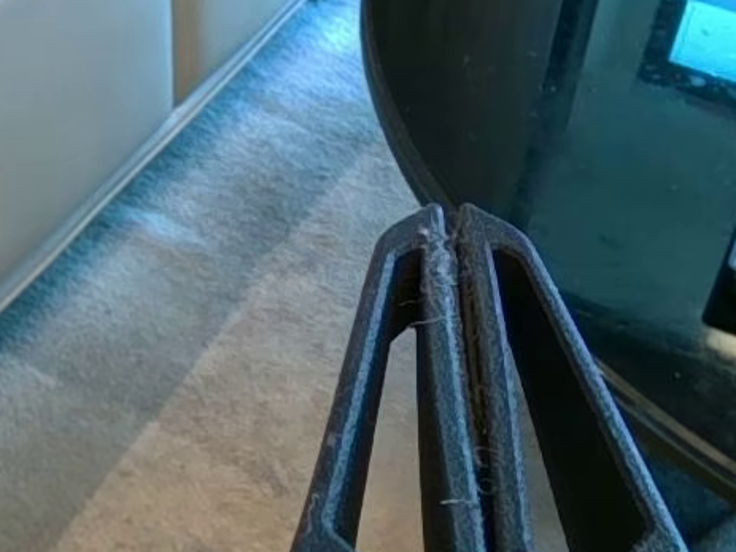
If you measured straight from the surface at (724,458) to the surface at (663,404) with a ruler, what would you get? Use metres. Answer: About 0.035 m
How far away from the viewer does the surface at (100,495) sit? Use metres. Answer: About 0.920 m
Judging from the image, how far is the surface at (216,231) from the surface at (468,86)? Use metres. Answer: About 0.595 m
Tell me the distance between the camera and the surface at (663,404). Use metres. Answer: About 0.464 m
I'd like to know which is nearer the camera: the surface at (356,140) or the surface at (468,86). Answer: The surface at (468,86)
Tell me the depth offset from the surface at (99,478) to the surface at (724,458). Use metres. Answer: About -0.490 m
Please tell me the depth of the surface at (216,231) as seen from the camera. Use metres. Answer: About 1.171 m
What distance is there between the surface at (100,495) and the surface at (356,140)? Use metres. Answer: About 0.552 m
